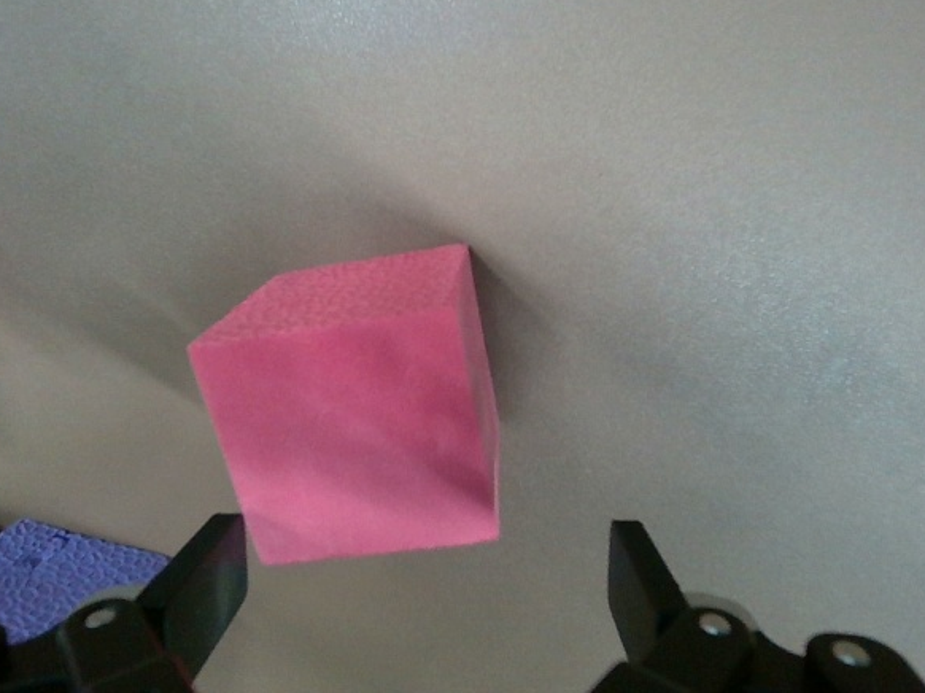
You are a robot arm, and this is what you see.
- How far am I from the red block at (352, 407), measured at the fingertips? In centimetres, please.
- Close to 5.3 cm.
